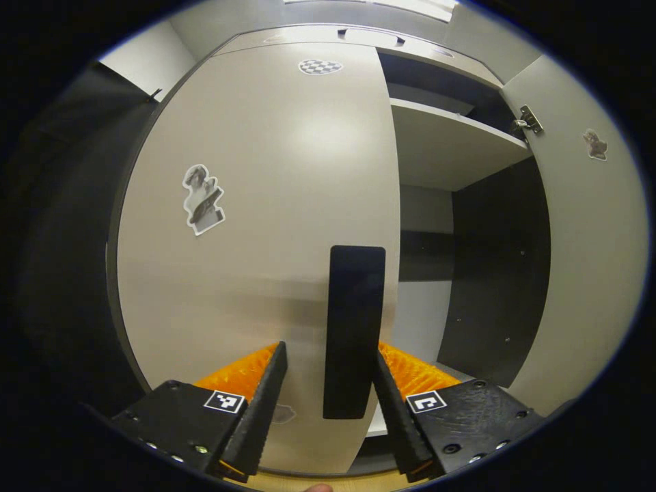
The figure cutout at (203, 199) is at a depth of 5.4 inches.
The spot at (165, 333) is at a depth of 5.0 inches.
The spot at (488, 143) is at a depth of 7.8 inches.
